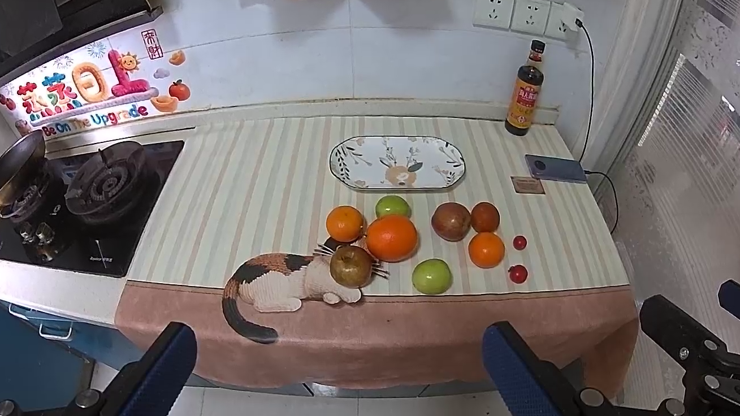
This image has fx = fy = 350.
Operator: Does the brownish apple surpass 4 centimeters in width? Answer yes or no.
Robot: yes
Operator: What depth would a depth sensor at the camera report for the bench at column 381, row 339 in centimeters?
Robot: 49.3 centimeters
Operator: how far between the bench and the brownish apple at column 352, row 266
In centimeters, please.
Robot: 11.9 centimeters
